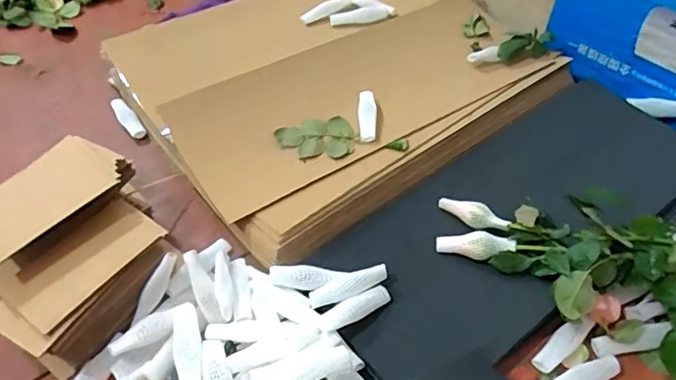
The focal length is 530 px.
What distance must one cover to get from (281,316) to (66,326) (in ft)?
0.665

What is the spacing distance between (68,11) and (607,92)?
0.981 m

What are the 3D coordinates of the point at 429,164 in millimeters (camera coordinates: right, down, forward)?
(117, -32, 671)

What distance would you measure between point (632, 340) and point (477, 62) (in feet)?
1.454

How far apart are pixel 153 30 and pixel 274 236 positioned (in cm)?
46.8

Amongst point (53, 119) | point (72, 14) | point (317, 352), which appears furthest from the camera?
point (72, 14)

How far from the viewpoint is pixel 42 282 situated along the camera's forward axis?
1.700 ft

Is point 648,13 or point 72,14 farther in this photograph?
point 72,14

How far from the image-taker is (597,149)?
2.647 ft

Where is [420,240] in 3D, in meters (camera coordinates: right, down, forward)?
(0.095, 0.058, 0.609)

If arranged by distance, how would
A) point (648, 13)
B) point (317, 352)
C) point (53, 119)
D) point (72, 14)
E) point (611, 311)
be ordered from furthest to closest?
1. point (72, 14)
2. point (53, 119)
3. point (648, 13)
4. point (611, 311)
5. point (317, 352)

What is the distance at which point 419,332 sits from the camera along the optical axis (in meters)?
0.542

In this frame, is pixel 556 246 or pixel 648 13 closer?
pixel 556 246

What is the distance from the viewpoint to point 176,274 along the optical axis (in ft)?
1.907

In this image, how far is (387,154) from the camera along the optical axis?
666 mm

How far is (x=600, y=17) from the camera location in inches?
31.70

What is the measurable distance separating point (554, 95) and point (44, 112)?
31.60 inches

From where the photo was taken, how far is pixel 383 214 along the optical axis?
0.627m

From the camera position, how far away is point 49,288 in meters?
0.511

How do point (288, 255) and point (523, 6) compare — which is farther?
point (523, 6)

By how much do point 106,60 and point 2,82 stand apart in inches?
8.90

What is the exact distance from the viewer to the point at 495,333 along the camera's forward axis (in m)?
0.532

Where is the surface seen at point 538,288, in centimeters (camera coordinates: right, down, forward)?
(21.5, 10.5, 56.3)
